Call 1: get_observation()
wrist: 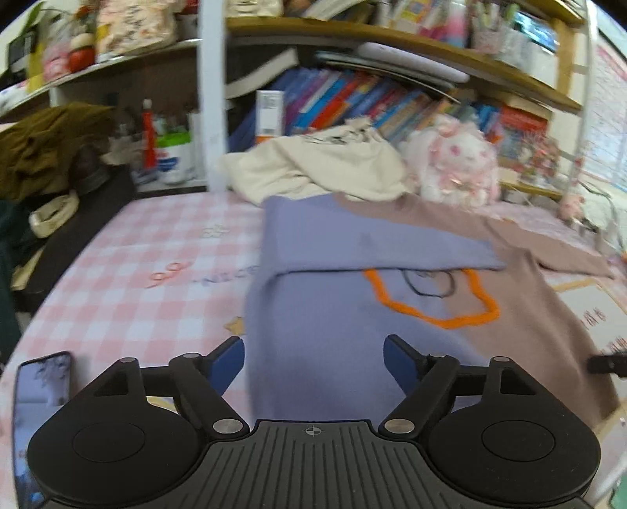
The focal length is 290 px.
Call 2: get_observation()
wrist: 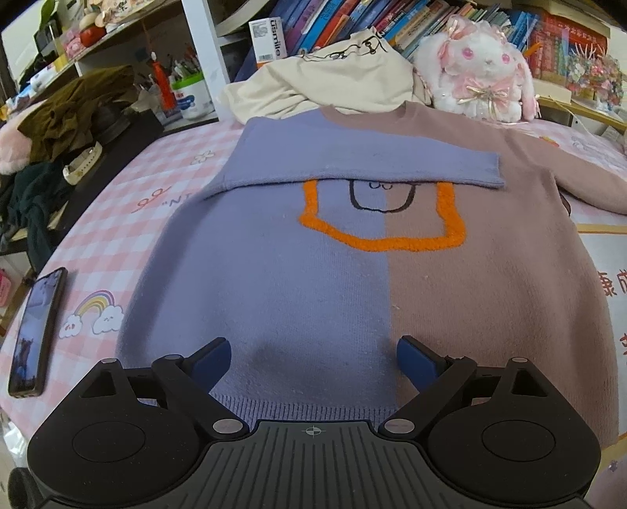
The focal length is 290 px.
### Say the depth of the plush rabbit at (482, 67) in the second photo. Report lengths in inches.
11.7 in

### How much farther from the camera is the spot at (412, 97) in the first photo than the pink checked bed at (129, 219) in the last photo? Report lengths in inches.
7.9 in

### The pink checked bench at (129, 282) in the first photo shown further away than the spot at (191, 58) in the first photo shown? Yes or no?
no

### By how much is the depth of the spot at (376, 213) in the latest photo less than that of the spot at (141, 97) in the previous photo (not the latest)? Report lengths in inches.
13.3 in

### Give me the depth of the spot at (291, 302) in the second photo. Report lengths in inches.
7.3 in

